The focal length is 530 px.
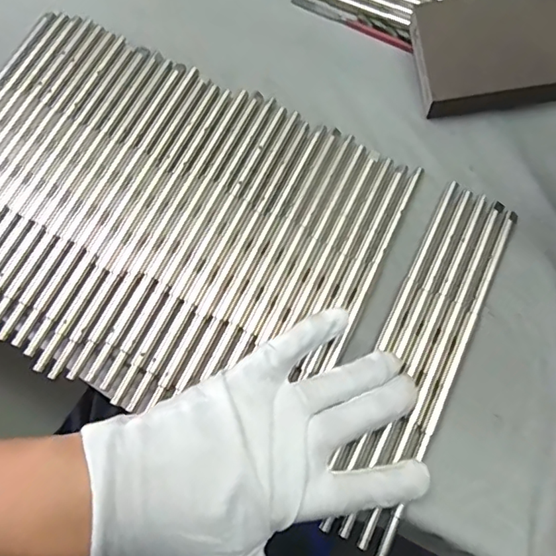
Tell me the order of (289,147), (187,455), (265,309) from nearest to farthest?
(187,455) → (265,309) → (289,147)

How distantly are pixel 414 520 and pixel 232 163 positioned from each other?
0.237 meters

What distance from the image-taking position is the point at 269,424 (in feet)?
0.848

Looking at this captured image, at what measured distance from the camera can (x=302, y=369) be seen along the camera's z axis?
30.1 cm

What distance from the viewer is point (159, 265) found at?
325 mm

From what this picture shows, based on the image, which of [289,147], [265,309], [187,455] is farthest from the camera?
[289,147]

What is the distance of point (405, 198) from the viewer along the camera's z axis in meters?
0.329

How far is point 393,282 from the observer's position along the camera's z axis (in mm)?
316

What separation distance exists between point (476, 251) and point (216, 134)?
0.603ft

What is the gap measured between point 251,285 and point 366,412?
100 millimetres

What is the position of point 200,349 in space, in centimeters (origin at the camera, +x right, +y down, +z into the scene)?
(-4.5, 4.2, 30.8)

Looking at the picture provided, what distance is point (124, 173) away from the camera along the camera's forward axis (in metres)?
0.345

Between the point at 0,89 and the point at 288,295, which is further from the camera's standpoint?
the point at 0,89

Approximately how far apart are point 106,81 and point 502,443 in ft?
1.119

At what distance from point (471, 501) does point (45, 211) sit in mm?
305

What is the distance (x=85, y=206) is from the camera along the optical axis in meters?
0.339

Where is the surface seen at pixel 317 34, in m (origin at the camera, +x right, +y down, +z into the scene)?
(0.028, -0.174, 0.374)

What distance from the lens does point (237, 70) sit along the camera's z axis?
368mm

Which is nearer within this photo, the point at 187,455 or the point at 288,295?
the point at 187,455

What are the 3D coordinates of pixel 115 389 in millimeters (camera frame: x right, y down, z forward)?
(-93, 64, 306)

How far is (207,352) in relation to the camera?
308mm

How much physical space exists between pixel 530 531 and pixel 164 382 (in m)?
0.210
